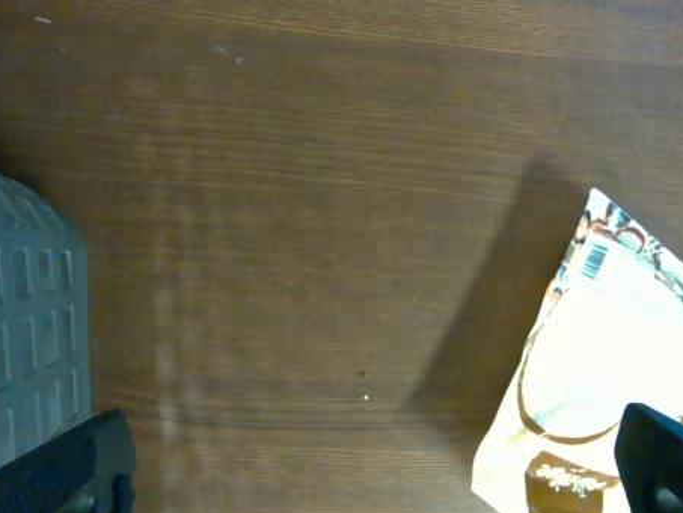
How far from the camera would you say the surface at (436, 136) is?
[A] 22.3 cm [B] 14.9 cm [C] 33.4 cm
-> [C]
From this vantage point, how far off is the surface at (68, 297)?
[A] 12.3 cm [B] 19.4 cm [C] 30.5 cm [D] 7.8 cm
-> [C]
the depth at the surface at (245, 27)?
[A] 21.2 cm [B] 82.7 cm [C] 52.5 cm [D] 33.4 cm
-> [D]
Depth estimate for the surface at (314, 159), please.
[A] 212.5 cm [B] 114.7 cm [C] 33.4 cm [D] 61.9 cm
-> [C]
